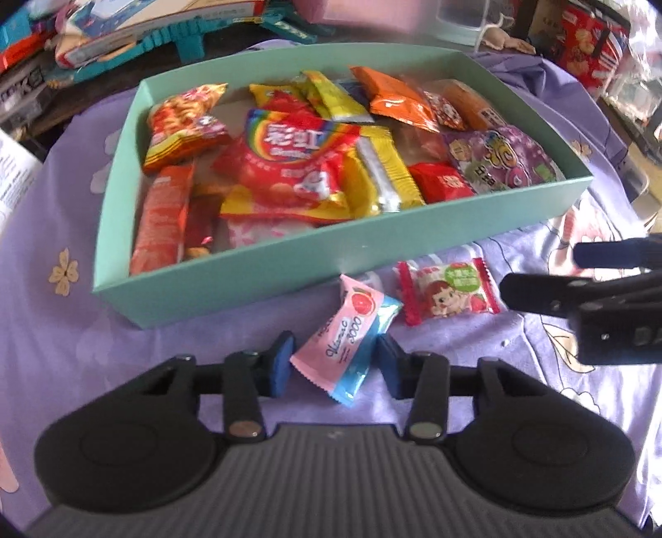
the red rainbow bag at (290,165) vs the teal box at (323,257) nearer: teal box
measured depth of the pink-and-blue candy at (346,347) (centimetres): 14.7
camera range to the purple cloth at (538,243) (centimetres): 22.1
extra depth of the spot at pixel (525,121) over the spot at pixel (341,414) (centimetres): 10.5
